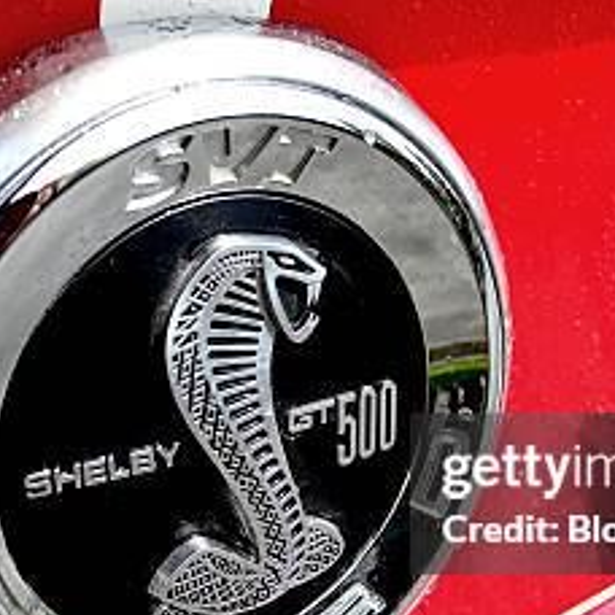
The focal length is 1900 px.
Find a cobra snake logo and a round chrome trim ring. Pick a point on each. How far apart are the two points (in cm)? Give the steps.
Cobra snake logo: pixel (241, 427), depth: about 40.5 cm
Round chrome trim ring: pixel (14, 276), depth: about 36.7 cm
Gap in the image plane: about 5.4 cm
Depth gap = 40.5 - 36.7 = 3.8 cm
Straight-line distance = sqrt(gap in the image plane^2 + depth gap^2) = sqrt(5.4^2 + 3.8^2) = 6.6 cm
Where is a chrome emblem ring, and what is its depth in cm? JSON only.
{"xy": [141, 384], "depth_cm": 39.0}
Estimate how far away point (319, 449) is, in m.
0.421
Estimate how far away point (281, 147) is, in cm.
39.0
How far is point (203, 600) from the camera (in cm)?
41.6
